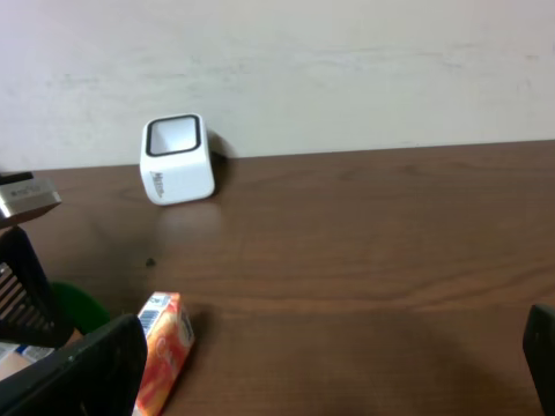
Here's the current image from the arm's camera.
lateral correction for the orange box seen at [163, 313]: left
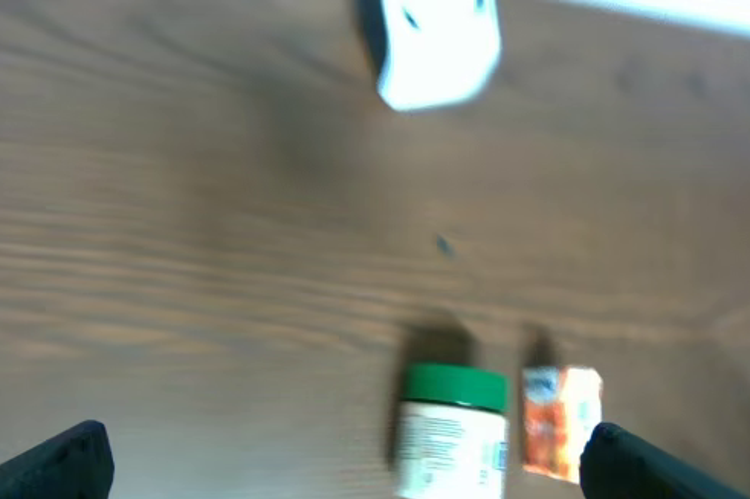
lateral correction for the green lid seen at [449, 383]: right
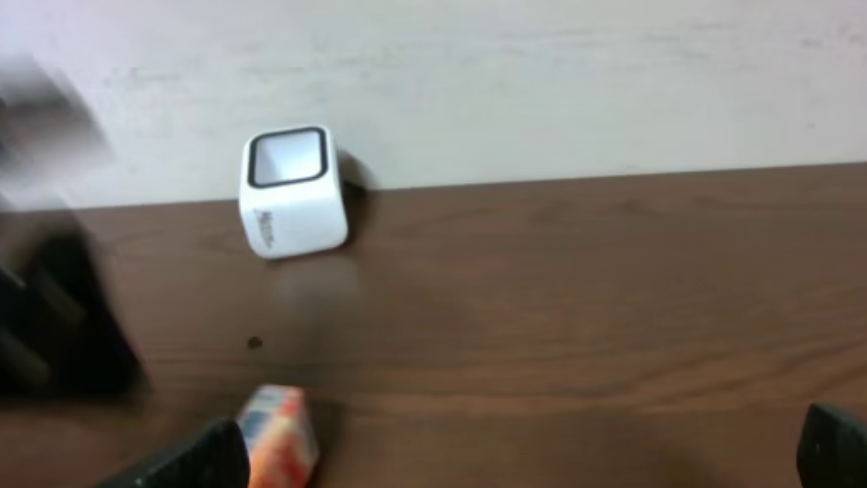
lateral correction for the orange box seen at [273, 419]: left
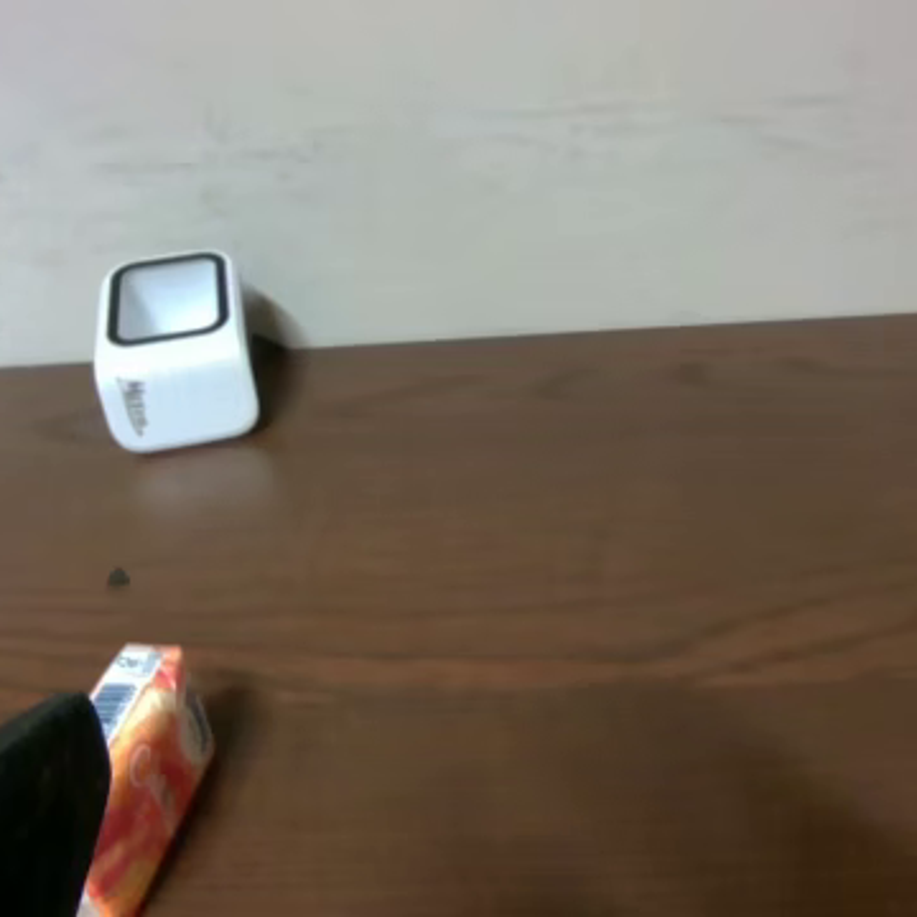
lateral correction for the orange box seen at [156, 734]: left
